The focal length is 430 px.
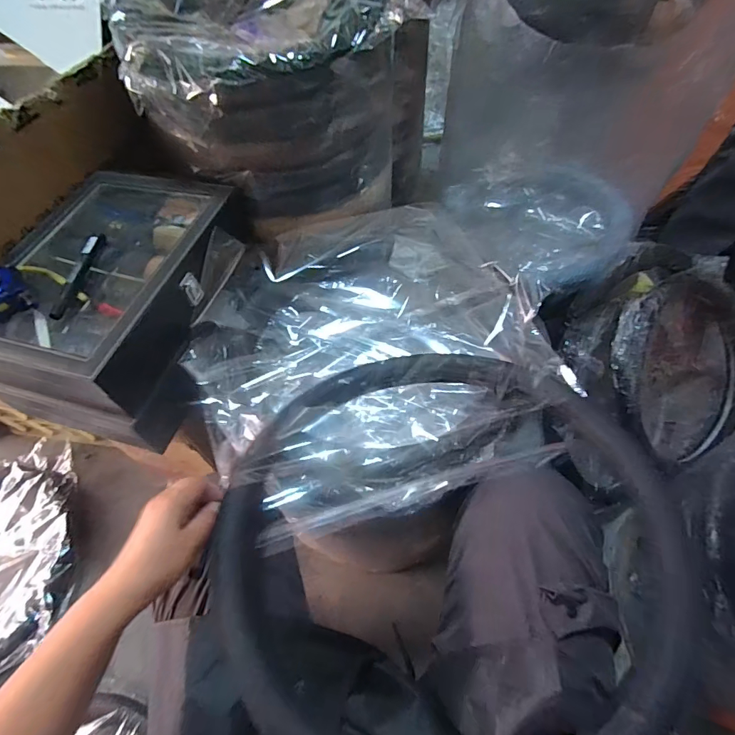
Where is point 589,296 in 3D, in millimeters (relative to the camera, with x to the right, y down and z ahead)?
(385, -125, 761)

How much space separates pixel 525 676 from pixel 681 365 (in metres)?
0.764

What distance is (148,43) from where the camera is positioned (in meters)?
0.513

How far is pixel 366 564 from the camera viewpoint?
780 millimetres

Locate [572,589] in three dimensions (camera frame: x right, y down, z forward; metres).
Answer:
(0.168, 0.183, 0.359)

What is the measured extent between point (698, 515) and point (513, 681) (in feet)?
1.382

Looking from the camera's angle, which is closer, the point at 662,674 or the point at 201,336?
the point at 662,674

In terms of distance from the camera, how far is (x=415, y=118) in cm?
100.3

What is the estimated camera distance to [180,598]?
0.395 metres

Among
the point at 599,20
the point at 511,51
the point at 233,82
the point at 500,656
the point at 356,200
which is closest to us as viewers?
the point at 500,656

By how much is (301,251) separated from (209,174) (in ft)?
0.550

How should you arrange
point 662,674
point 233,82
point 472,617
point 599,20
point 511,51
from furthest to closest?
1. point 599,20
2. point 511,51
3. point 233,82
4. point 472,617
5. point 662,674

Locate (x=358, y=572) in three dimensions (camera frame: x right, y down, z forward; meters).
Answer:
(-0.017, 0.371, 0.779)

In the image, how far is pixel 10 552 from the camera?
827mm

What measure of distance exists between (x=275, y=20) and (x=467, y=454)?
66.5 centimetres

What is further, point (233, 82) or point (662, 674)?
point (233, 82)

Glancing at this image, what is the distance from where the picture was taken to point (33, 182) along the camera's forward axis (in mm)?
570

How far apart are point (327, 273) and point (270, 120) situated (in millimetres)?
220

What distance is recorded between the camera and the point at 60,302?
0.480 m

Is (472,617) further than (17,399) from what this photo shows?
No

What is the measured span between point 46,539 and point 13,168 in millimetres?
666

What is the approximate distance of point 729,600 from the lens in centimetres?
52.8

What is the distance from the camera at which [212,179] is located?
614mm
